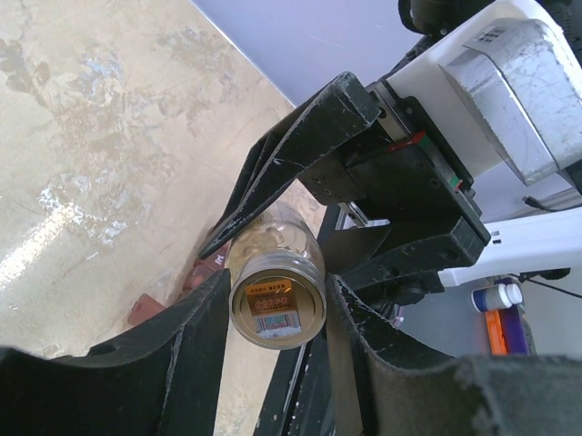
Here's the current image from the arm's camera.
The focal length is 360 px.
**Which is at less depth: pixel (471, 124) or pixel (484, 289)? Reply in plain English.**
Between pixel (471, 124) and pixel (484, 289), the one that comes first in depth is pixel (471, 124).

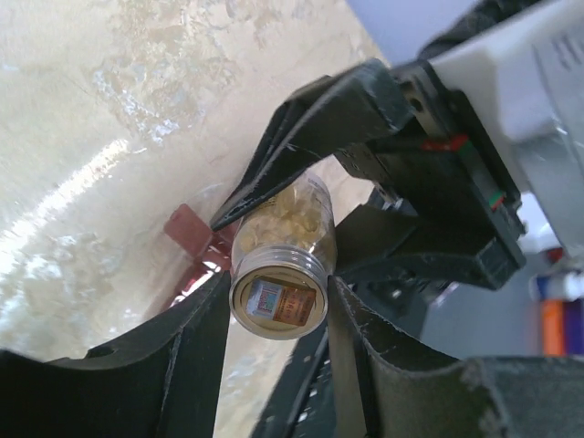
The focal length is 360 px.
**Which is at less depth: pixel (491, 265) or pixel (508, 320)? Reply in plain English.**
Between pixel (491, 265) and pixel (508, 320), the one that comes first in depth is pixel (491, 265).

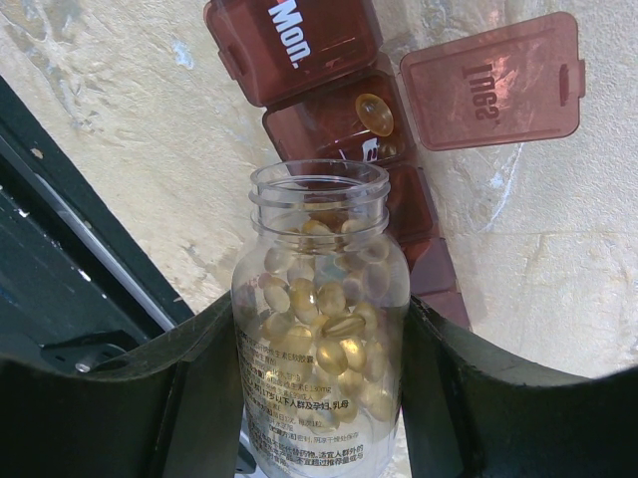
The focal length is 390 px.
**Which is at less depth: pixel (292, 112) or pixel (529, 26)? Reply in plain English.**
Between pixel (292, 112) and pixel (529, 26), the one that comes first in depth is pixel (529, 26).

